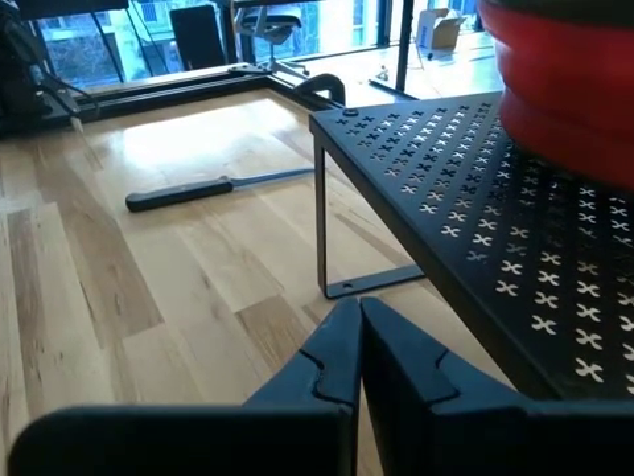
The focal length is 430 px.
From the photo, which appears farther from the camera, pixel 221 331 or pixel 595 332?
pixel 221 331

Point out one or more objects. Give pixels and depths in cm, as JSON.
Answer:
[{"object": "rack", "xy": [527, 226], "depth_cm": 15.7}]

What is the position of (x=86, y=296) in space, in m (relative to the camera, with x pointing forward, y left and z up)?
(0.327, 0.175, -0.045)

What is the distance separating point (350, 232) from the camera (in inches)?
15.58

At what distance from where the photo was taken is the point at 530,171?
0.636ft

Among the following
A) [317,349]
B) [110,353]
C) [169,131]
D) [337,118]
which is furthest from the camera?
[169,131]

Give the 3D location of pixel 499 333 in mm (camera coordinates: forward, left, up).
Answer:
(117, -50, -26)

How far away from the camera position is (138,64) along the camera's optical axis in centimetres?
319.2

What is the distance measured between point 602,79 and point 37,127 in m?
0.659

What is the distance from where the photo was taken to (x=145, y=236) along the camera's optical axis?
1.286ft

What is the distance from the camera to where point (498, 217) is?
0.162 m

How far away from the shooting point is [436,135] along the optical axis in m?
0.228

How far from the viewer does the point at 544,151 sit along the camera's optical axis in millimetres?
179

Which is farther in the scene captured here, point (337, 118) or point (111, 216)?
point (111, 216)

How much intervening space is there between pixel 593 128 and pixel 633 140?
0.014m

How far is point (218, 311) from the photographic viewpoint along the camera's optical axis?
0.314m

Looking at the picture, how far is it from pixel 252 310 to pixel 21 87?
0.500m

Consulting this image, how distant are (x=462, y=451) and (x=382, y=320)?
4.2 cm
